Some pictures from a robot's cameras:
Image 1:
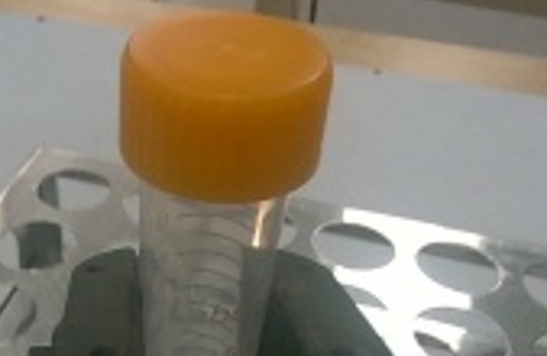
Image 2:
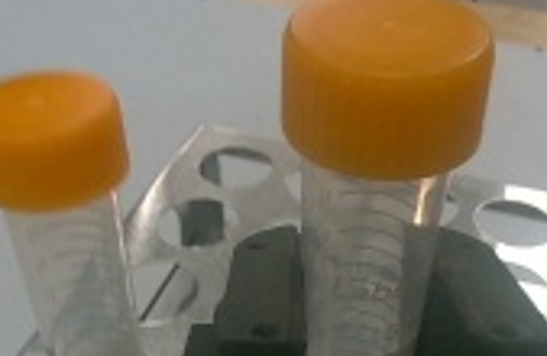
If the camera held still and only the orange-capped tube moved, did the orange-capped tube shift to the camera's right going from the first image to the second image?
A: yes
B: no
A
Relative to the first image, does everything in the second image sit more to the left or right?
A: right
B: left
A
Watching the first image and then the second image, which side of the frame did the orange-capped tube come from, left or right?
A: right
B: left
B
